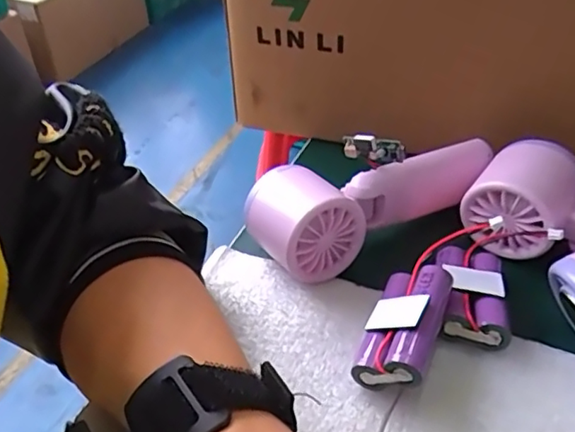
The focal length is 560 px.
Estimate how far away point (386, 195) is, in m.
0.330
